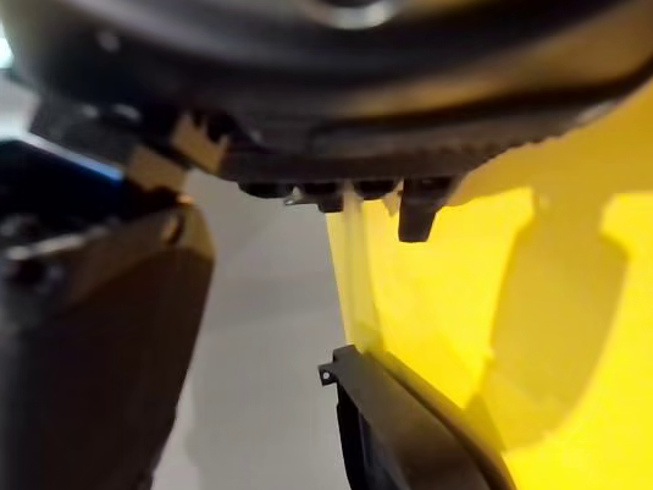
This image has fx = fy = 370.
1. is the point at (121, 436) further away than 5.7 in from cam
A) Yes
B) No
B
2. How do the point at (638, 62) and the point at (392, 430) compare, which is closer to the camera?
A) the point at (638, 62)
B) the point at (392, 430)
A
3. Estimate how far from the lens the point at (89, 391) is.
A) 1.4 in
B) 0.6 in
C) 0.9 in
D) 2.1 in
D
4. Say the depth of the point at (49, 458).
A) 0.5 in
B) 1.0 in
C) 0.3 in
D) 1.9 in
D
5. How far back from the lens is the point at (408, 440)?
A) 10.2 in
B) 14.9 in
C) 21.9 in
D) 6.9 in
D
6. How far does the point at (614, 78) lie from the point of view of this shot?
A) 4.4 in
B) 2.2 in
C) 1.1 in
B
